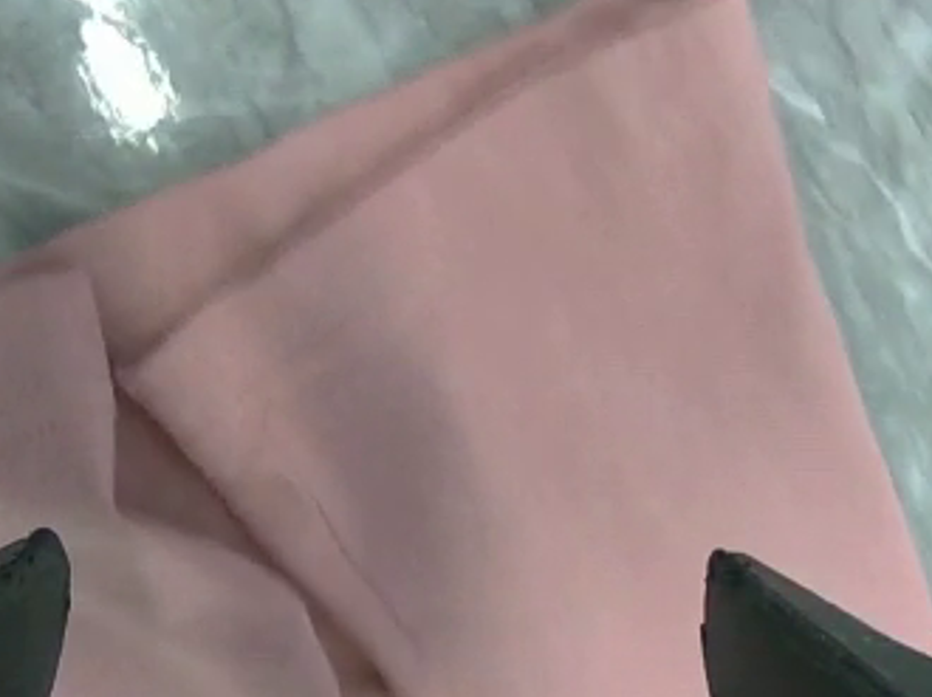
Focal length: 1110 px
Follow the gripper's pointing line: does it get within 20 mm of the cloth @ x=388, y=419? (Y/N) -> N
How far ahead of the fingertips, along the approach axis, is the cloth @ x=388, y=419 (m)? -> About 0.070 m.
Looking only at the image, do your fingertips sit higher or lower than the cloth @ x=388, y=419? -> Lower.
